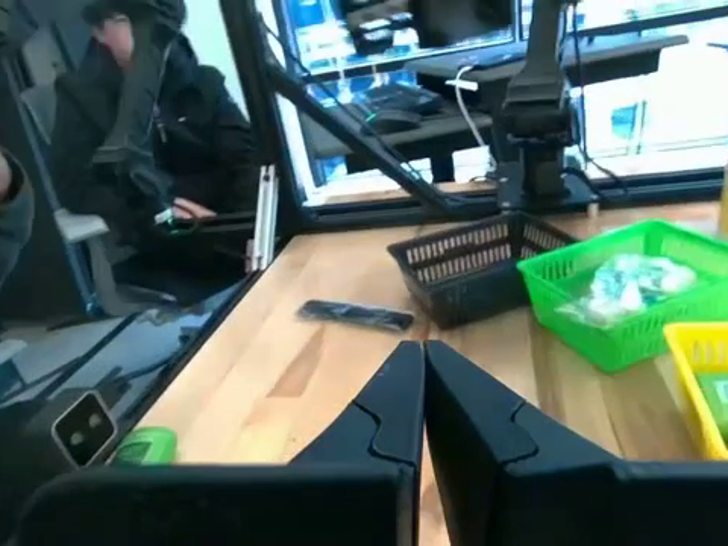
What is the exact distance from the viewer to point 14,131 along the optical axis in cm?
228.3

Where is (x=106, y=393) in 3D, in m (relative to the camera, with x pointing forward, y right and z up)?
(0.384, -0.198, -0.093)

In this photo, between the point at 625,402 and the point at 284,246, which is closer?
the point at 625,402

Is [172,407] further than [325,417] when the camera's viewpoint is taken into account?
Yes

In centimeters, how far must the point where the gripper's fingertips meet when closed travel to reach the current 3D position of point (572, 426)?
25.6

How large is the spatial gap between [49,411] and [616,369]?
0.400 metres

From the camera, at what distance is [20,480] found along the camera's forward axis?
34.3 cm

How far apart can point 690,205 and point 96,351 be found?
2.374m

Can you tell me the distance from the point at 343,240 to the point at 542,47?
0.343 m

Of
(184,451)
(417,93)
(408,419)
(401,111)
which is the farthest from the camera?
(417,93)

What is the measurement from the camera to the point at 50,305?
2.637m

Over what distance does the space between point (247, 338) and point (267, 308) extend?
5.7 cm

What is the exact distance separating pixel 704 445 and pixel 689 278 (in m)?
0.104

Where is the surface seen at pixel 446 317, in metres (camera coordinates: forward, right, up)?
(0.436, 0.074, -0.040)

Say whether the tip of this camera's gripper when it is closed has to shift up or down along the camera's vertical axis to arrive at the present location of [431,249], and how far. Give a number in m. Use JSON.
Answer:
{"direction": "up", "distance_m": 0.043}

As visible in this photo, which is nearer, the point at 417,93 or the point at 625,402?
the point at 625,402

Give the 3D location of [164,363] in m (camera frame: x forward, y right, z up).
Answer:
(0.475, -0.190, -0.086)

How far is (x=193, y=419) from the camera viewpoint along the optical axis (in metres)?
0.394

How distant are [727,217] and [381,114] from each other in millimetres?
659

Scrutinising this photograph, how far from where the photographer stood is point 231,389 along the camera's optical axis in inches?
16.62

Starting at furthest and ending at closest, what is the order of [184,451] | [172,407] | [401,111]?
1. [401,111]
2. [172,407]
3. [184,451]

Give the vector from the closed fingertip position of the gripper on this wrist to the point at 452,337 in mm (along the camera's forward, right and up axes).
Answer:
(322, 64, -38)

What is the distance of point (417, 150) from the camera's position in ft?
3.111

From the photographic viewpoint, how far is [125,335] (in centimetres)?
234.3

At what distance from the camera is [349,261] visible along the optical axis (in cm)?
61.7

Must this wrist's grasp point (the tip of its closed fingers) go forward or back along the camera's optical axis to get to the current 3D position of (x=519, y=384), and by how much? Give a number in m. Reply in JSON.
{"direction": "forward", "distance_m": 0.255}

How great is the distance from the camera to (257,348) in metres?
0.472
